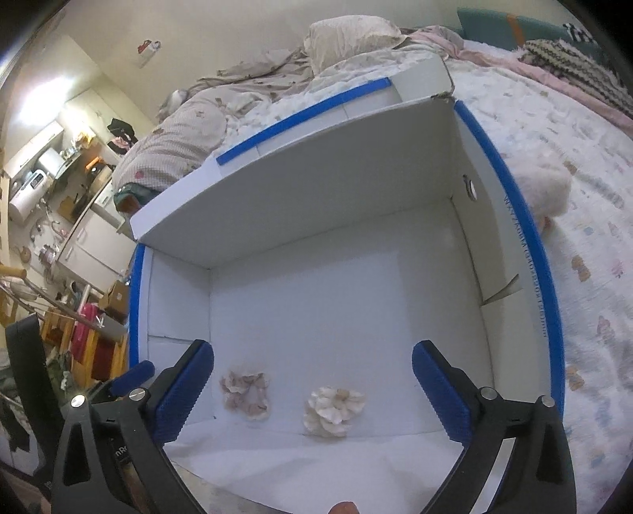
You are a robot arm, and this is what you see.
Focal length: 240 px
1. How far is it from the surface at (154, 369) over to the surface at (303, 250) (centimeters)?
21.2
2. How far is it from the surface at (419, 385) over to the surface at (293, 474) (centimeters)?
12.7
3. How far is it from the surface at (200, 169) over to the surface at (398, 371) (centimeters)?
41.7
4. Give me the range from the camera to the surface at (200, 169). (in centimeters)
36.1
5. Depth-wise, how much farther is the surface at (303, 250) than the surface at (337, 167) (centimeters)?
9.9
